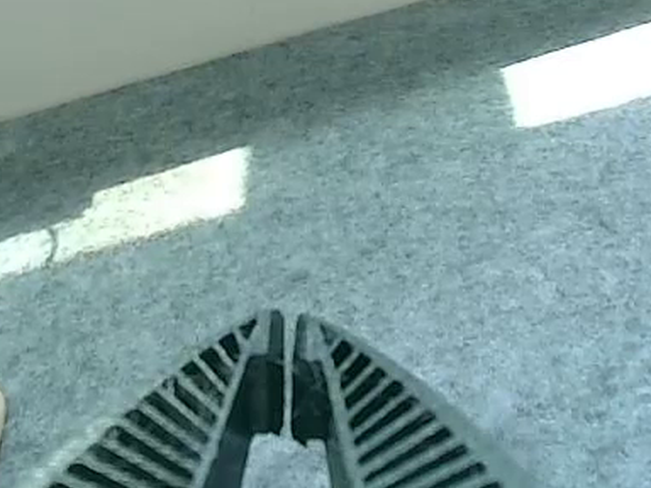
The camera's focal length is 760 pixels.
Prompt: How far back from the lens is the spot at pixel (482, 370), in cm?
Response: approx. 25.5 centimetres

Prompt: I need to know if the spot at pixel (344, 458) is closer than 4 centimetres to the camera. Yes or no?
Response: no

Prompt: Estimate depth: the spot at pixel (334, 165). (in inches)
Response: approx. 14.0 inches

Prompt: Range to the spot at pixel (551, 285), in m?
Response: approx. 0.278 metres

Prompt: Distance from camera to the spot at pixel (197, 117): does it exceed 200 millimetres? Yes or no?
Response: yes

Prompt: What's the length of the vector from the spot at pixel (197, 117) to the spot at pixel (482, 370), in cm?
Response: approx. 22.7 centimetres

